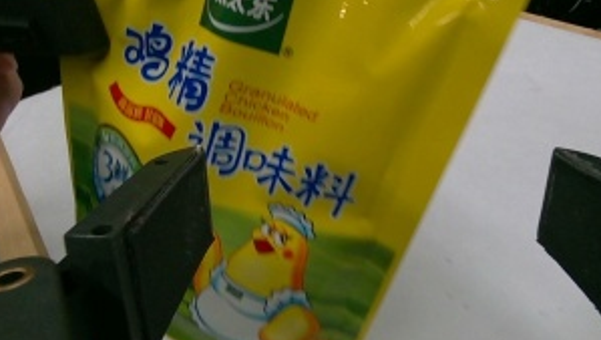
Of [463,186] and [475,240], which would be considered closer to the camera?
[475,240]

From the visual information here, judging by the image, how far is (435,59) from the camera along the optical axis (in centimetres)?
12.4

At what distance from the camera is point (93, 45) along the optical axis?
0.159 meters

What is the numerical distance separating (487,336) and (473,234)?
0.214 feet

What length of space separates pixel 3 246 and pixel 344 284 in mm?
275

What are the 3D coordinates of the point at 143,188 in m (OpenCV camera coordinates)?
(-0.028, 0.003, 0.080)

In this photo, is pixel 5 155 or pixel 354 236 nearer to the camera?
pixel 354 236

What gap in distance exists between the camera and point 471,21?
4.68 inches

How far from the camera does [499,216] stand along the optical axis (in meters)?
0.265

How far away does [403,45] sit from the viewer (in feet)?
0.414

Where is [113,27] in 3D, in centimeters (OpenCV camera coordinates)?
(-6.6, -5.1, 16.0)

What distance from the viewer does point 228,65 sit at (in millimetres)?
145

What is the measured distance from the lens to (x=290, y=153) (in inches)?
5.76

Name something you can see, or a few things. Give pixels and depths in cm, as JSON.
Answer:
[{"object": "pouch", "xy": [284, 115], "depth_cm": 14.4}]

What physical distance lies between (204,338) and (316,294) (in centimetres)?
5.9

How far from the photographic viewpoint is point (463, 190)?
0.287m

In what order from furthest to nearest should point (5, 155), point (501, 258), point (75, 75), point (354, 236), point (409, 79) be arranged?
point (5, 155), point (501, 258), point (75, 75), point (354, 236), point (409, 79)
